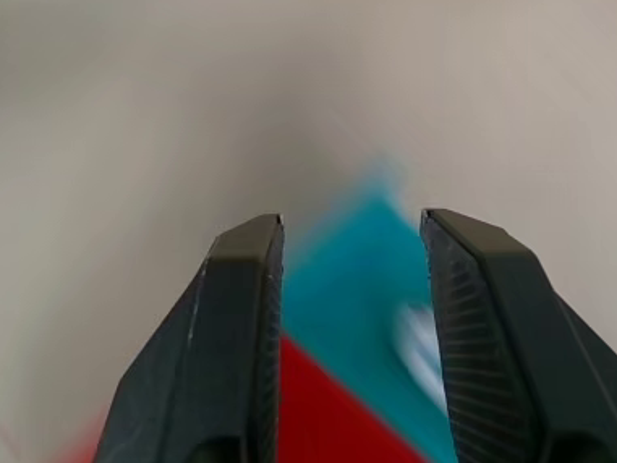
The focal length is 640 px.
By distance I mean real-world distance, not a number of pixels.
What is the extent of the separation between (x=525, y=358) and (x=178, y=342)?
3.5cm

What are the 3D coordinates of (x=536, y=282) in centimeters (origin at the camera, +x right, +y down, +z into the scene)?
(2.5, 0.6, 7.1)

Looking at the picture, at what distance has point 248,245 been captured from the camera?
8.0 centimetres

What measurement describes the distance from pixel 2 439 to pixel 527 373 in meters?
0.181

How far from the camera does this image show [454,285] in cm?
8.3

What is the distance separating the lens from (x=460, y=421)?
80 millimetres

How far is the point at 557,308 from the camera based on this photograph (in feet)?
0.222

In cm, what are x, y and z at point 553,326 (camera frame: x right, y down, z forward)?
(2.5, 1.0, 6.6)

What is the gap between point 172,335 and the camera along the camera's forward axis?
0.068 metres

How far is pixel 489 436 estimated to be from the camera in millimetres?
70

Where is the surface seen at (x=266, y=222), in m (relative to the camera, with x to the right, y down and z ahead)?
(-0.006, -0.001, 0.088)

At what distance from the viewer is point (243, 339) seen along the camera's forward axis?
0.066 m

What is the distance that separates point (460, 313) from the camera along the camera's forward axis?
7.9cm

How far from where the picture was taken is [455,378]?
8.2cm

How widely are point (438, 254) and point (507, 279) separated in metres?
0.020
